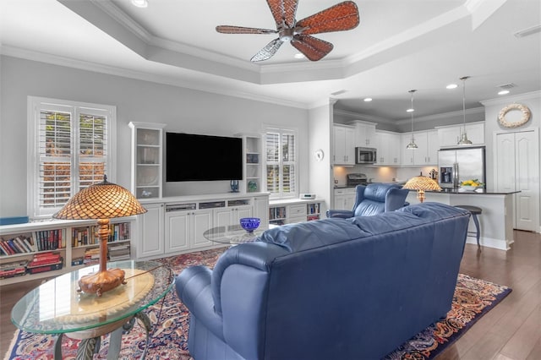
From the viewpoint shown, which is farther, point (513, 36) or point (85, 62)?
point (85, 62)

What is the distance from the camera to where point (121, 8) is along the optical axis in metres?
3.02

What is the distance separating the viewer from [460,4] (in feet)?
9.91

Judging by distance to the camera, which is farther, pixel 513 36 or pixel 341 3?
pixel 513 36

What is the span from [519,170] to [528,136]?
70 cm

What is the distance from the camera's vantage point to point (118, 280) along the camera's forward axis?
4.80ft

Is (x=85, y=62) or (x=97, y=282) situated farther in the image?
(x=85, y=62)

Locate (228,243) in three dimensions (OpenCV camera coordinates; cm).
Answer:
(-42, 63, 265)

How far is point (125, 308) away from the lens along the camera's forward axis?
4.23 feet

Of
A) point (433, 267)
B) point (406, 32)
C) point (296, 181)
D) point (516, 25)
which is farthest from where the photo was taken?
point (296, 181)

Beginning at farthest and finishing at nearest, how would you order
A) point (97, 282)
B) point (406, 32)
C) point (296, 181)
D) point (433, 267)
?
point (296, 181) > point (406, 32) > point (433, 267) > point (97, 282)

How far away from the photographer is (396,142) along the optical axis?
777 cm

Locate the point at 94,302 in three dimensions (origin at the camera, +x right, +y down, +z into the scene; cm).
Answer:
(-87, 61, 132)

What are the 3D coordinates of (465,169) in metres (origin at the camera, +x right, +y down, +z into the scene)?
(4.64, -0.25, 6.36)

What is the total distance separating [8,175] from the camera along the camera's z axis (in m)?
3.34

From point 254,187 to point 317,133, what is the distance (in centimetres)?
196

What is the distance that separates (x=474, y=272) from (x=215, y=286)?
11.8 ft

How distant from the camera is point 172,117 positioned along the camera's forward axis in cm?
453

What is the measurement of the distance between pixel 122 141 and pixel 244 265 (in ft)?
12.3

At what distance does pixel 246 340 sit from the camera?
1118 millimetres

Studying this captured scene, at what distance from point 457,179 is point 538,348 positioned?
5.31m

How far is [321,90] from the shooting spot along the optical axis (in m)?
5.18

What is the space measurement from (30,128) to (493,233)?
23.1 ft
